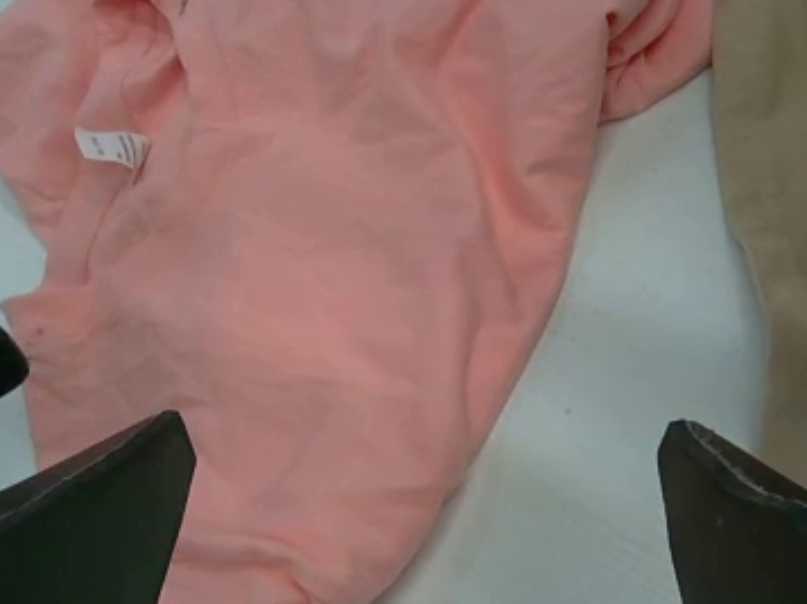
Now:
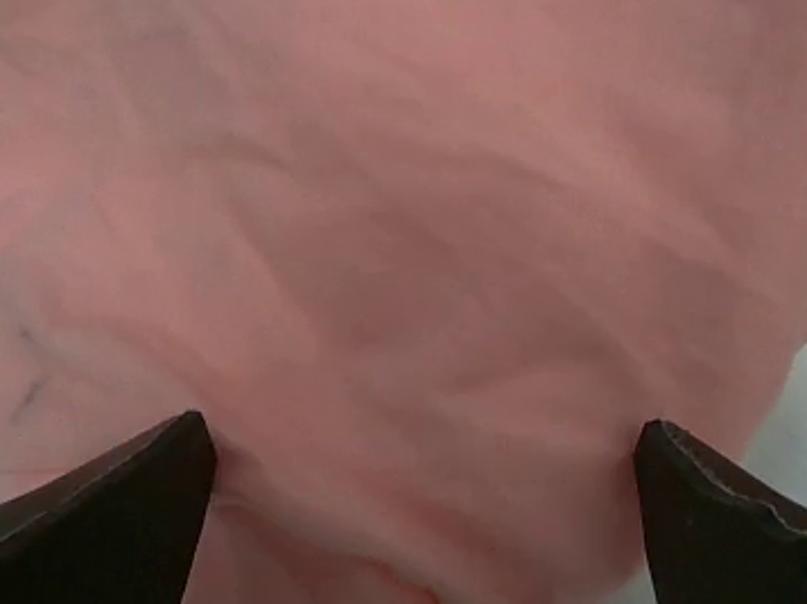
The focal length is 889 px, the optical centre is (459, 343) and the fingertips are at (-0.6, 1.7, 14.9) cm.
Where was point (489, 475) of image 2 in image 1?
[312, 519]
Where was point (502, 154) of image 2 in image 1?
[306, 376]
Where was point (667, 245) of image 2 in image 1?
[392, 394]
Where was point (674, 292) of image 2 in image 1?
[396, 412]
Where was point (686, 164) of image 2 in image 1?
[390, 362]
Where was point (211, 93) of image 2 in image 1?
[167, 382]
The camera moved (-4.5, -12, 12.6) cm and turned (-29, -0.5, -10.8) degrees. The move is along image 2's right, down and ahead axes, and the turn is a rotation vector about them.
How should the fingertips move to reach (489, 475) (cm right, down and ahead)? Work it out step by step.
Same point in image 1: (312, 519)
Lens distortion: small
With the camera's turn undone = (312, 519) rotated by (29, 0.5, 10.8) degrees = (327, 28)
Parallax in y = 28 - 475 = -447 px
Pixels from centre = 28 - 343 = -315 px
Depth = (focal length * move down - pixels from centre * move ahead) / parallax = (889 * (-12) - (-315) * 12.6) / (-447) = (-10668 - (-3969)) / (-447) = -6699 / (-447) = 15.0 cm
Right of the camera = (x - centre x) * depth / focal length = (489 - 459) * 15.0 / 889 = 0.5 cm
Down from the camera = (y - centre y) * depth / focal length = (475 - 343) * 15.0 / 889 = 2.2 cm
From the fingertips = (right, down, depth) - fingertips = (0.5, 2.2, 15.0) - (-0.6, 1.7, 14.9) = (1.1, 0.5, 0.1) cm
If I closed now, would that point be between the fingertips? yes
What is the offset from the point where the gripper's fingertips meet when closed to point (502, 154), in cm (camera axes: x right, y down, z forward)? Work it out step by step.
Same point in image 1: (306, 376)
Lens distortion: small
With the camera's turn undone = (306, 376) rotated by (29, 0.5, 10.8) degrees = (338, -139)
Parallax in y = -139 - 154 = -293 px
Pixels from centre = -139 - 343 = -482 px
Depth = (focal length * move down - pixels from centre * move ahead) / parallax = (889 * (-12) - (-482) * 12.6) / (-293) = (-10668 - (-6073.2)) / (-293) = -4594.8 / (-293) = 15.7 cm
Right of the camera = (x - centre x) * depth / focal length = (502 - 459) * 15.7 / 889 = 0.8 cm
Down from the camera = (y - centre y) * depth / focal length = (154 - 343) * 15.7 / 889 = -3.3 cm
From the fingertips = (right, down, depth) - fingertips = (0.8, -3.3, 15.7) - (-0.6, 1.7, 14.9) = (1.4, -5.0, 0.8) cm
If I closed now, would that point be between the fingertips? no
